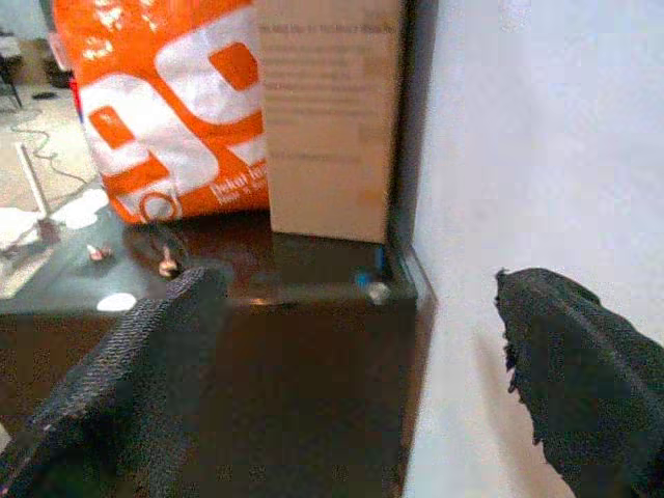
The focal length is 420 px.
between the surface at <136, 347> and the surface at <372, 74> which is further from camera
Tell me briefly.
Probably the surface at <372, 74>.

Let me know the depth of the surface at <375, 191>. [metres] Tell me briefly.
0.544 m.

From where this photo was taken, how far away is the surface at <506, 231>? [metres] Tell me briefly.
0.326 m, roughly.

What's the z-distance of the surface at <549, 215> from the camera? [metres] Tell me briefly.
Approximately 0.271 m.

